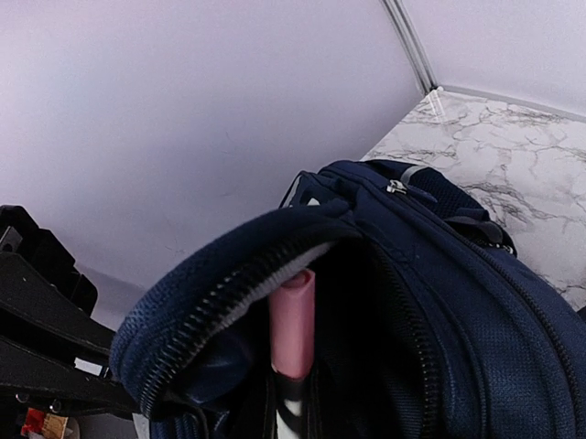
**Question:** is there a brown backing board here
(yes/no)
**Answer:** no

